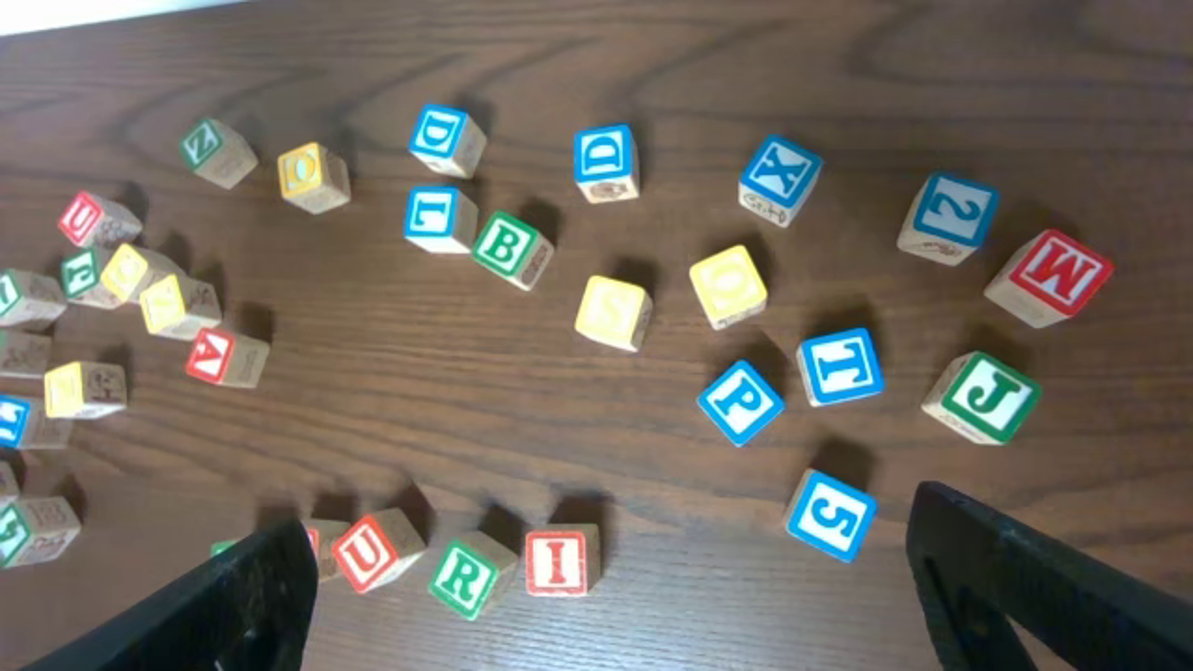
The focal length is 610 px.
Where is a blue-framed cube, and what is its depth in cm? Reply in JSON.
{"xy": [739, 401], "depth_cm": 28.3}
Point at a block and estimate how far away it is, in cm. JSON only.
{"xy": [1054, 273], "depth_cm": 26.1}
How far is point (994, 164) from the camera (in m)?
0.30
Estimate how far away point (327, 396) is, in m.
0.37
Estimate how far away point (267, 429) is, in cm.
38.1
